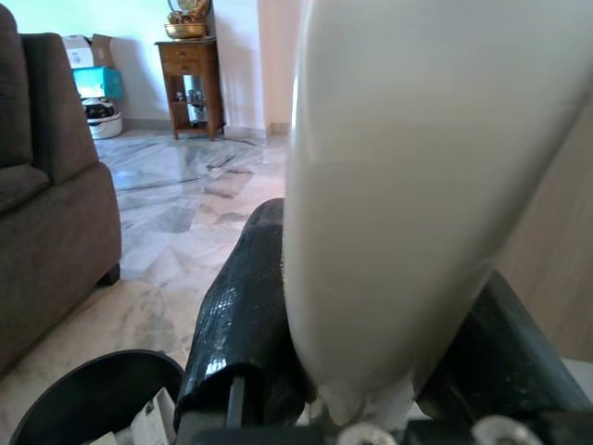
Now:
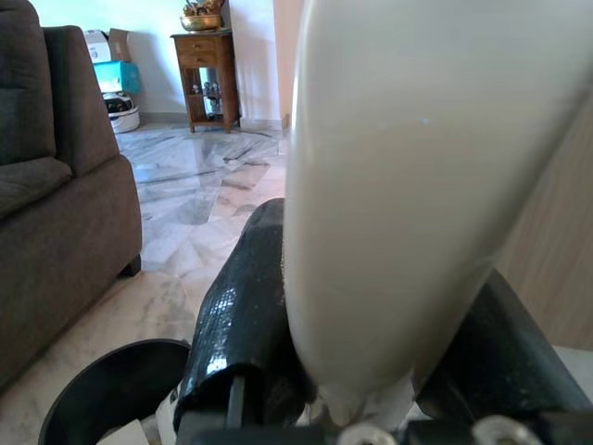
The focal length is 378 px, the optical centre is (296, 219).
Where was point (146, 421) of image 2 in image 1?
[121, 434]
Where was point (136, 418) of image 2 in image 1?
[110, 431]
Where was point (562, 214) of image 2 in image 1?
[532, 225]
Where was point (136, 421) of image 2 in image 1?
[110, 434]
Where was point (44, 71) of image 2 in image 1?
[21, 78]
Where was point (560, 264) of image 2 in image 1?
[531, 273]
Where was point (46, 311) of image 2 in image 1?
[19, 321]
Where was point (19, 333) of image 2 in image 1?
out of view
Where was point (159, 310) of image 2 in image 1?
[138, 319]
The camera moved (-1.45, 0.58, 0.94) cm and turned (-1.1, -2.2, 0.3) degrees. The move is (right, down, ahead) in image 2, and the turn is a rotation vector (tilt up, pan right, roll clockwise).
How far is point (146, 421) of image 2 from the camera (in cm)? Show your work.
In image 1: (121, 434)
Lens distortion: small
Without the rotation = (121, 434) rotated by (1.1, 2.2, -0.3) degrees = (141, 422)
Shift in x = 141 - 146 = -5 px, too small to triangulate
Depth by eye ≈ 76.4 cm
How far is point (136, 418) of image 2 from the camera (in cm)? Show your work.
In image 1: (110, 431)
Lens distortion: small
Without the rotation = (110, 431) rotated by (1.1, 2.2, -0.3) degrees = (131, 419)
Shift in x = 131 - 136 = -5 px, too small to triangulate
Depth by eye ≈ 76.0 cm
